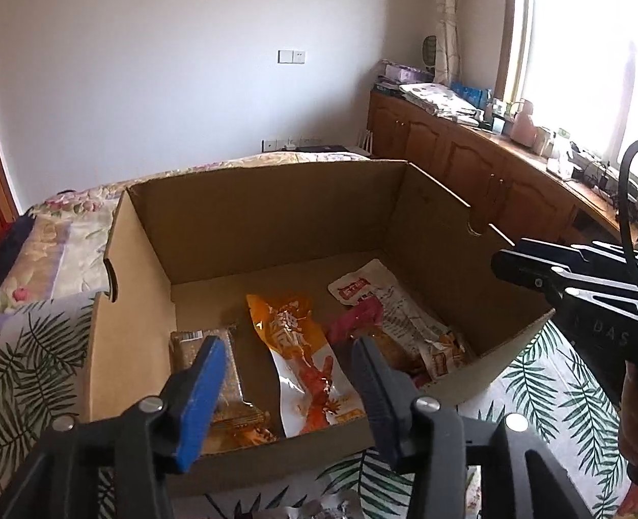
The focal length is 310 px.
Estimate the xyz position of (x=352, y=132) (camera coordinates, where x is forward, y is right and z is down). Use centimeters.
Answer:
(214.0, 25.7, -92.1)

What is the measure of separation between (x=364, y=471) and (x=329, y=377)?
0.279ft

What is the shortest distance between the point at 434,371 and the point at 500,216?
1.32 metres

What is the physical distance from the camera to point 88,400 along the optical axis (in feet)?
0.32

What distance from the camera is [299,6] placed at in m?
1.43

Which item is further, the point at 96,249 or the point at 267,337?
the point at 96,249

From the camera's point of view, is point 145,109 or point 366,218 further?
point 145,109

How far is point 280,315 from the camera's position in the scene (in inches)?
11.15

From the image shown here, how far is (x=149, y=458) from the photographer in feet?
0.17

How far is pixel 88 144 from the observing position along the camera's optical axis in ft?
4.67

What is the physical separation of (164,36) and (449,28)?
1.68 metres

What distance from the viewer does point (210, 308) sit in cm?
30.3

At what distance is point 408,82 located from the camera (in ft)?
5.64

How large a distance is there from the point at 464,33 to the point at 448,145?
2.860 ft

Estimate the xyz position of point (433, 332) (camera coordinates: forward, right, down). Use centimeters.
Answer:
(29.1, 11.5, 7.2)

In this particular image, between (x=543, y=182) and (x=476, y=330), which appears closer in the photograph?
(x=476, y=330)

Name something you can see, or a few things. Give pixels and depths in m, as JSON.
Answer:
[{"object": "open cardboard box", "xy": [273, 211], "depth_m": 0.317}, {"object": "brown bar", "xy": [233, 387], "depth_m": 0.218}, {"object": "white packet", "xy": [395, 308], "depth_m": 0.310}]

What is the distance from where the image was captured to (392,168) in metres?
0.34
